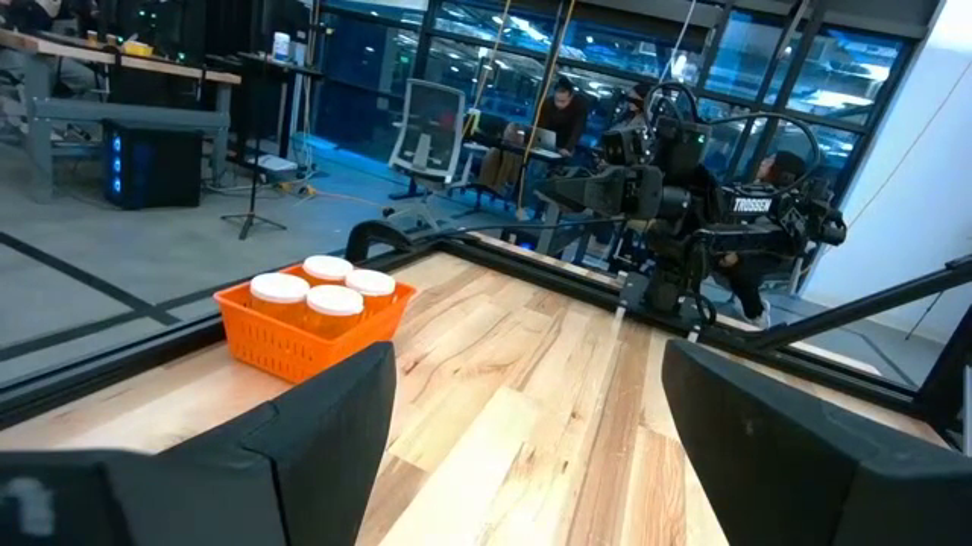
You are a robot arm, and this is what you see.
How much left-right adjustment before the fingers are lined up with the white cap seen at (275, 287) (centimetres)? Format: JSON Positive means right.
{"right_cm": -18.4}

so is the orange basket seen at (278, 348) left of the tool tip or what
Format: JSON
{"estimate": true}

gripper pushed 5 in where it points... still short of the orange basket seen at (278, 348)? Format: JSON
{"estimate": true}

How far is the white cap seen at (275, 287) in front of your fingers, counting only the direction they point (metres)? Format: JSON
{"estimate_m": 0.274}

